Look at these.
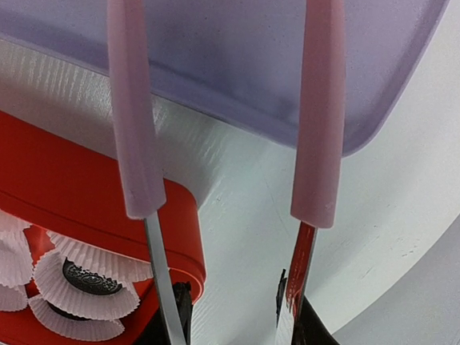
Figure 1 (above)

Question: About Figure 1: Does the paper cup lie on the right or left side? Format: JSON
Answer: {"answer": "left"}

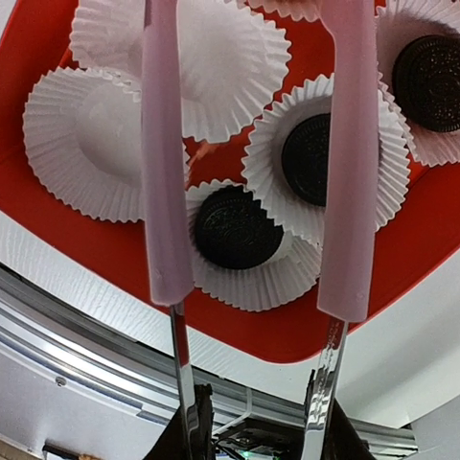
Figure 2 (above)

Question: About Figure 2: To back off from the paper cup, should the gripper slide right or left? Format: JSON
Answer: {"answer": "left"}

